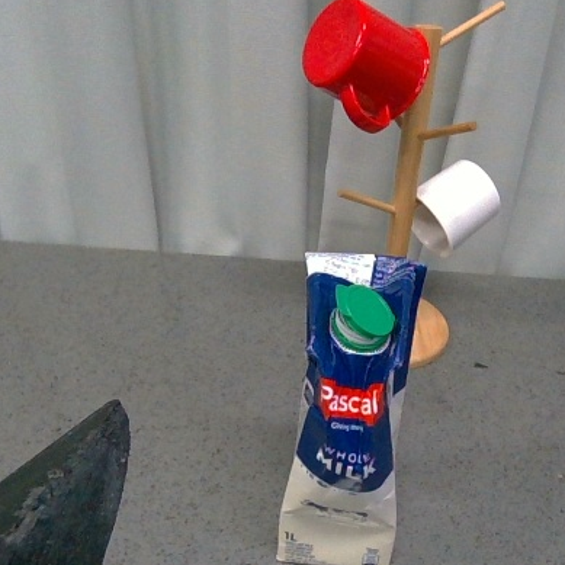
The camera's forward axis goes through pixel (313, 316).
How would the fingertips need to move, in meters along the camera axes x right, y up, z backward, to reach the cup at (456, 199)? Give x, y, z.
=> (0.116, 0.123, -0.411)
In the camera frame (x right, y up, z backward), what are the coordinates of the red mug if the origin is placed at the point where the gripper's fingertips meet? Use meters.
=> (0.028, 0.196, -0.298)
